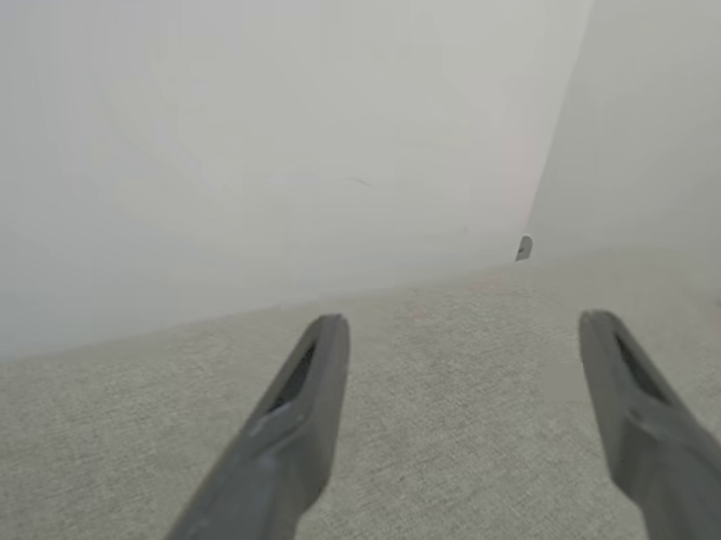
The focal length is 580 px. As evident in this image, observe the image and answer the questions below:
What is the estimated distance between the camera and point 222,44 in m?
0.387

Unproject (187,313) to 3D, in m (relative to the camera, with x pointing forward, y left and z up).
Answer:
(0.467, 0.127, -0.032)

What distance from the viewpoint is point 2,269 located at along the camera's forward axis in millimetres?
386

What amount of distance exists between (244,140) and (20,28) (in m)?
0.143

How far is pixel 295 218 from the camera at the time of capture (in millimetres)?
481

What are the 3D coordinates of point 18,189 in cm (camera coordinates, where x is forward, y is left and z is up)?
(36.9, 19.6, 4.8)

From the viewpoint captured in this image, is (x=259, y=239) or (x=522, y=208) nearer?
(x=259, y=239)

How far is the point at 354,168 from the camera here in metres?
0.490

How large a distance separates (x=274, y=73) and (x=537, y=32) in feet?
0.912

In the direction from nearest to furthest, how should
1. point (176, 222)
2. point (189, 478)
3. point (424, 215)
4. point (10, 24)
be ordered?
point (189, 478), point (10, 24), point (176, 222), point (424, 215)

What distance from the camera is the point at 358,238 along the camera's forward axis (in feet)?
1.736

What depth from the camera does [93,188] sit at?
392 mm

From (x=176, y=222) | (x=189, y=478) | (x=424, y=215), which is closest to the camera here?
(x=189, y=478)

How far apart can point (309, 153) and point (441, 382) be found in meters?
0.247

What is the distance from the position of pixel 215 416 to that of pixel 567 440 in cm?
14.9

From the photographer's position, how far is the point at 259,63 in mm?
406

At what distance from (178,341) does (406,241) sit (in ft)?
0.976

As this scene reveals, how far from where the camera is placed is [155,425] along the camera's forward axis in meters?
0.252

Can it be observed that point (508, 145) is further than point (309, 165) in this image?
Yes

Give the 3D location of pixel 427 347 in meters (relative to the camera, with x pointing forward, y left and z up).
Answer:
(0.302, -0.036, -0.040)

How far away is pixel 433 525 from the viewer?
0.679ft

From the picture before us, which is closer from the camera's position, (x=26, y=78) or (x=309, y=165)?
(x=26, y=78)

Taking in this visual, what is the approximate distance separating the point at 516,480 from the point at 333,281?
331 millimetres
